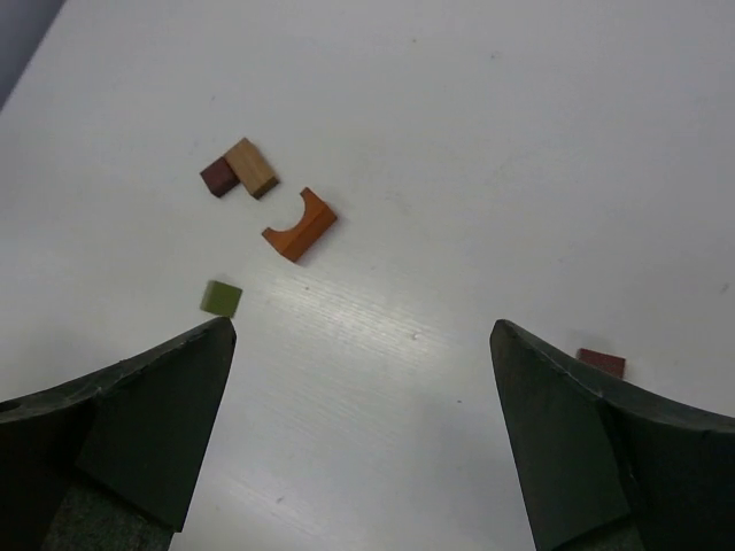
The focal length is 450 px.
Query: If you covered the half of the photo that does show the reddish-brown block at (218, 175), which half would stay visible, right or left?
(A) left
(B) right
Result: B
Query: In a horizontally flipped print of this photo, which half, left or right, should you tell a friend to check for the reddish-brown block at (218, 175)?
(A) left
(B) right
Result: B
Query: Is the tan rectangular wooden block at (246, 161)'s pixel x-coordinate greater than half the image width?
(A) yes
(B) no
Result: B
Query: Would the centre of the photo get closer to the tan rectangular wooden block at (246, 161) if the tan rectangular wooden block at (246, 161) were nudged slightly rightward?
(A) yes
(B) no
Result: A
